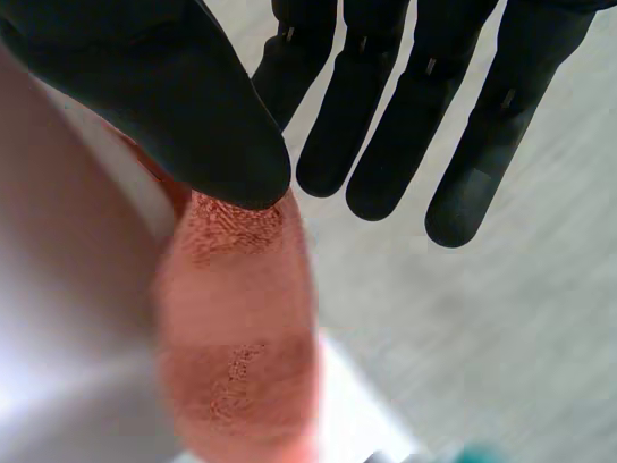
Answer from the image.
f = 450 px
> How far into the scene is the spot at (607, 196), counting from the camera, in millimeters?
Around 507 millimeters.
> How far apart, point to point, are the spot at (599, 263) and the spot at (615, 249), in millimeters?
Around 24 millimeters.
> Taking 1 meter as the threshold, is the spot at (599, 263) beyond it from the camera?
No.
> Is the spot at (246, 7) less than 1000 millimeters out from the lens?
Yes.
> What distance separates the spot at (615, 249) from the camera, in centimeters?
Around 50.6 centimeters.
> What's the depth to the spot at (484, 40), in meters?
Around 0.542 meters.
